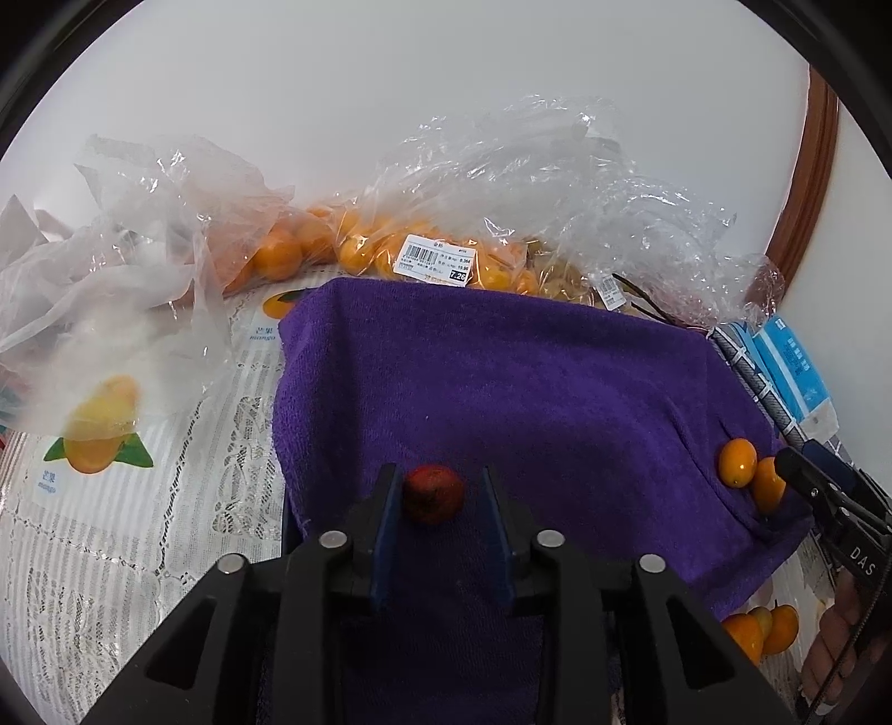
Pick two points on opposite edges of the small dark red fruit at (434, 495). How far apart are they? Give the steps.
Real span ≈ 2.3 cm
Edge pixels: (434, 464), (434, 525)
Apparent span = 525 - 464 = 61 px
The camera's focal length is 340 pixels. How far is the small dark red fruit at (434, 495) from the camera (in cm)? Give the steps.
Depth = focal length × real span / apparent span = 340 × 2.3 / 61 = 12.8 cm
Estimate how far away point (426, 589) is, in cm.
11.1
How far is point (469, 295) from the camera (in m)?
0.200
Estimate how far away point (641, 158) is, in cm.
28.8
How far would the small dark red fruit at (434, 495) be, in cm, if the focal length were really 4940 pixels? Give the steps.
Depth = focal length × real span / apparent span = 4940 × 2.3 / 61 = 186.3 cm
